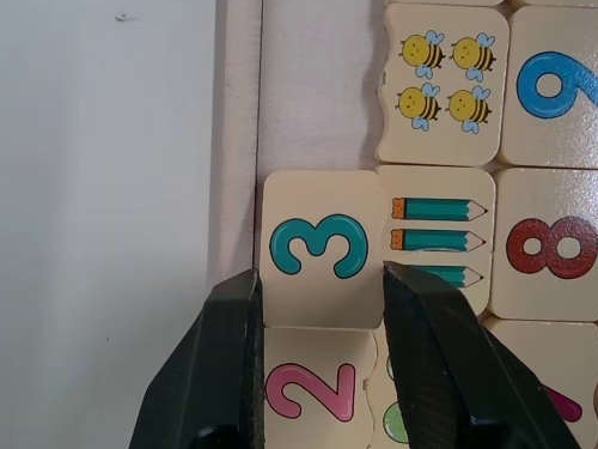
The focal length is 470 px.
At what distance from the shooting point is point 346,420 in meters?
0.116

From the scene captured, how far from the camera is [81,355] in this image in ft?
0.373

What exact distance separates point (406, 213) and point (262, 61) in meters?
0.049

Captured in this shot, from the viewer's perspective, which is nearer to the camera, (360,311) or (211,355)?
(211,355)

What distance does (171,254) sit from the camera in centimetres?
11.3

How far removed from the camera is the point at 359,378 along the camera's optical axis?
115mm

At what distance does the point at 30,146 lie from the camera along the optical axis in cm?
11.1

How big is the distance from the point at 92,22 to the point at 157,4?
0.016 metres

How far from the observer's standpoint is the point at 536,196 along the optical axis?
0.114 metres

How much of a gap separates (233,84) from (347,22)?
3.0cm

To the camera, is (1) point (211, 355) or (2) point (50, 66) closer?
(1) point (211, 355)

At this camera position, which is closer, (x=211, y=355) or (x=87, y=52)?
(x=211, y=355)

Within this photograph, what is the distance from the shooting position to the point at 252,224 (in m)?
0.113

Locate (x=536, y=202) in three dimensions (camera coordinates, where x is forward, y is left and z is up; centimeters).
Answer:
(11.4, -5.6, 0.5)

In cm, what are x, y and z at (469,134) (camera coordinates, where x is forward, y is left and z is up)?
(11.2, -4.0, 2.1)

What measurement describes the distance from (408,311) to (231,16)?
7.8cm

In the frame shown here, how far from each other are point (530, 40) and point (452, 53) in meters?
0.018

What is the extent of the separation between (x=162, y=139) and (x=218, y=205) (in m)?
0.021

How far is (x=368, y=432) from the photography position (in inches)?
4.56

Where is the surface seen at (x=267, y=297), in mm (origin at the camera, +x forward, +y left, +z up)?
(103, 7, -16)

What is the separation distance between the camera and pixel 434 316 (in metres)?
0.077
